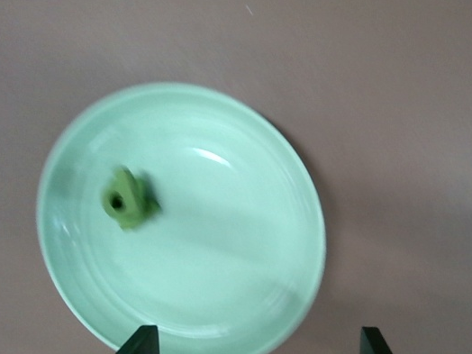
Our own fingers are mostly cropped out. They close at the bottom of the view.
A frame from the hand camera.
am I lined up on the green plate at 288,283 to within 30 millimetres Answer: yes
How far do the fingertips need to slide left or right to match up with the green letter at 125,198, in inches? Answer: left: 3.6
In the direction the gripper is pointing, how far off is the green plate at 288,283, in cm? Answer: 8.6
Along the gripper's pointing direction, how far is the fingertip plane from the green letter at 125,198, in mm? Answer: 70
